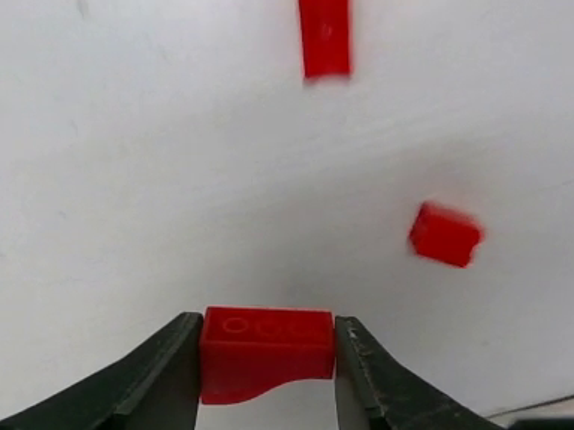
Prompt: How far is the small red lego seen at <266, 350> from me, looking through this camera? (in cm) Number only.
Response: 13.6

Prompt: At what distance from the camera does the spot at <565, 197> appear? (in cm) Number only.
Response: 21.1

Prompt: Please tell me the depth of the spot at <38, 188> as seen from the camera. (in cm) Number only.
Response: 21.6

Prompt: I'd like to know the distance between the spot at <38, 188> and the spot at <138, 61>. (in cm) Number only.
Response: 6.1

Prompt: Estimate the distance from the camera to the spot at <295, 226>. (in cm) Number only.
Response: 21.8

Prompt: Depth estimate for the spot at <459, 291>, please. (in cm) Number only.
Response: 22.4

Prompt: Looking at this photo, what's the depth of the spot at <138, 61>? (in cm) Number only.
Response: 20.0

